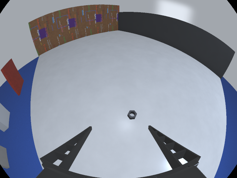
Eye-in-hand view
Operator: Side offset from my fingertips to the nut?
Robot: Right: 3.2 centimeters.
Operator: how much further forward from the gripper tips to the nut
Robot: 8.6 centimeters.
